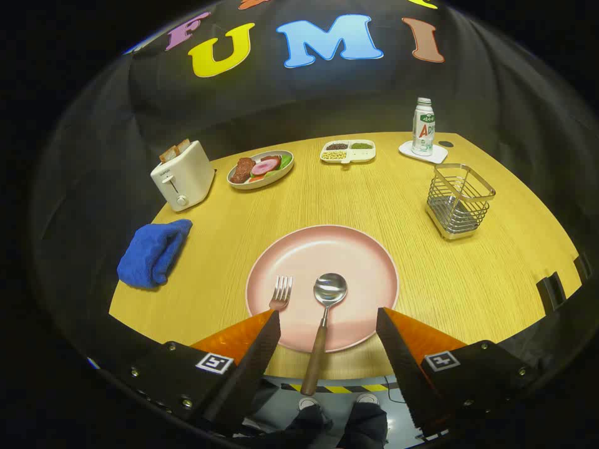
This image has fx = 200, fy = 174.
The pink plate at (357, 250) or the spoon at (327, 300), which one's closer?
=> The spoon
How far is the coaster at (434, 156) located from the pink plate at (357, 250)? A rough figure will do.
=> ~0.45 meters
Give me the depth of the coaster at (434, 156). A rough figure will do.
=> ~0.47 meters
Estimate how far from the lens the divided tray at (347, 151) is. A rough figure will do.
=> ~0.57 meters
